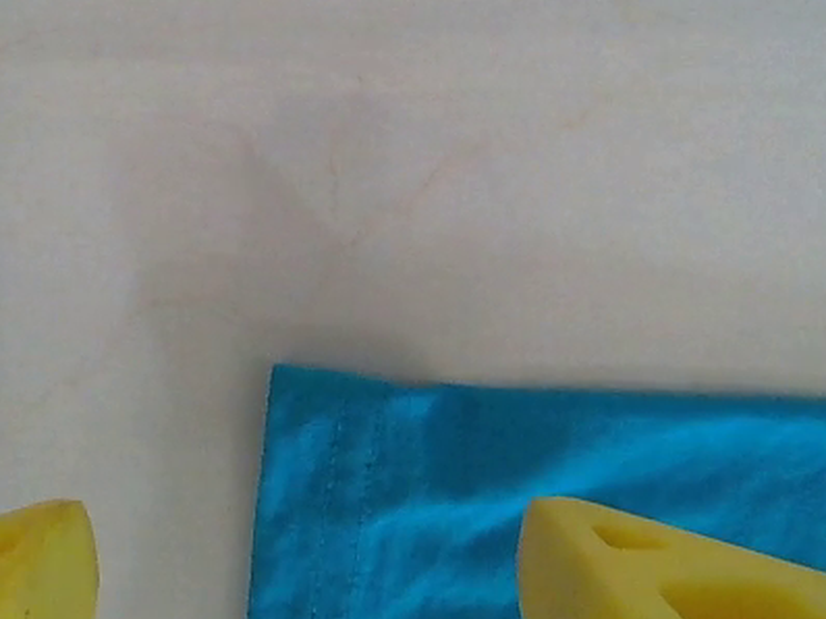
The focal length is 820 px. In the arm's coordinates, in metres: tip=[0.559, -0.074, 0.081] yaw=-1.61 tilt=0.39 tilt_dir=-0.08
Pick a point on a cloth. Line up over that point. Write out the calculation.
Cloth: at (395, 489)
Spot straight below the gripper: (300, 414)
Offset right in the image ≈ 0.017 m
Offset up in the image ≈ -0.014 m
Image right, in the arm's axes = (cos(yaw), sin(yaw)) = (cos(-1.61), sin(-1.61)) = (-0.039, -0.999)
Image up, in the arm's axes = (-sin(yaw), cos(yaw)) = (0.999, -0.039)
Move = offset right * image right + offset up * image up = 0.017 * (-0.039, -0.999) + (-0.014) * (0.999, -0.039) = (-0.015, -0.016) m
Goal = tip + move = (0.559, -0.074) + (-0.015, -0.016) = (0.544, -0.090) m
Length of the move = sqrt((-0.015)^2 + (-0.016)^2) = 0.022 m
Lined up before moving (within 0.02 m)? 0.022 >= 0.02, so no
